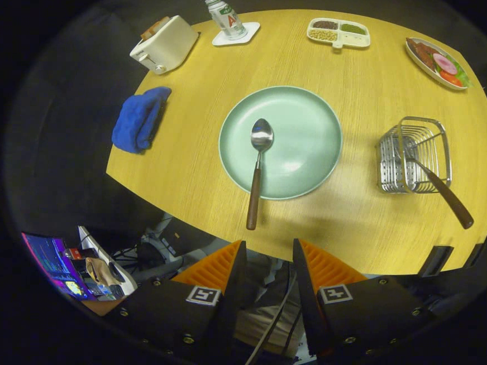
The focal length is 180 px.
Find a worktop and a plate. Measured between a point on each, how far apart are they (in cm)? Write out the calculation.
Worktop: at (352, 225), depth ≈ 25.2 cm
Plate: at (307, 130), depth ≈ 29.4 cm
Difference in the image plane ≈ 18.7 cm
Depth difference = 29.4 - 25.2 = 4.2 cm
Straight-line distance = √(difference in the image plane² + depth difference²) = √(18.7² + 4.2²) = 19.2 cm
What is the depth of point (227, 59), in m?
0.39
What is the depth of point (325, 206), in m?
0.27
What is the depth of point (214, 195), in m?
0.33
